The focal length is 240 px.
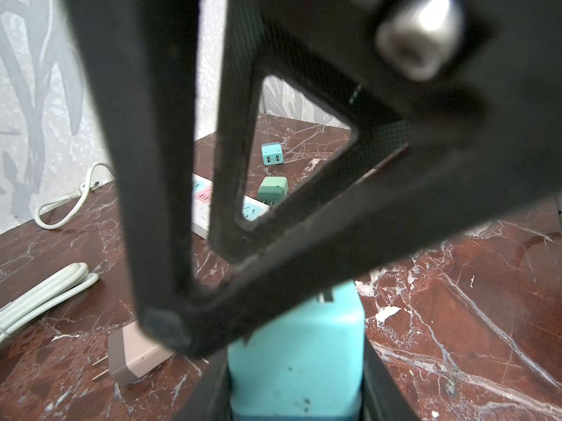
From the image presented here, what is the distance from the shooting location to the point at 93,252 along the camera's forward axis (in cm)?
36.0

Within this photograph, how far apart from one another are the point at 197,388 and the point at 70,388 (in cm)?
24.9

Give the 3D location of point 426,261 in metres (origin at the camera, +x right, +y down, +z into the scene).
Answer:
(0.176, 0.057, 0.270)

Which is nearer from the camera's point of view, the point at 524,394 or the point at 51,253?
the point at 524,394

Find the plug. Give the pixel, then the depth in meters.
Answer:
(297, 350), 0.067 meters

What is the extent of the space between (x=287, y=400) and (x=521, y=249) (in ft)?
1.14

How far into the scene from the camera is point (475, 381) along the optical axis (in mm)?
181

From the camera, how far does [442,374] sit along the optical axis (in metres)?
0.19

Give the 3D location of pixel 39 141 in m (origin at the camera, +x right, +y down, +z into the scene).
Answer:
(-0.420, -0.114, 0.454)

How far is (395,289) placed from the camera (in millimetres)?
250

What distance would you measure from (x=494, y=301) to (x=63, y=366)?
428 mm

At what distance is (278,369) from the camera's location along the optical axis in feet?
0.23

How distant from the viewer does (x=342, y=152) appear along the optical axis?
0.07m

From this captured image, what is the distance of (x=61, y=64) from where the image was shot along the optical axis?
446mm

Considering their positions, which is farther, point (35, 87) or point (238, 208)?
point (35, 87)

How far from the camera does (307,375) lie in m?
0.07

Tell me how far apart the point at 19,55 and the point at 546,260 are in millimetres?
788

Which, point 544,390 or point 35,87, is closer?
point 544,390
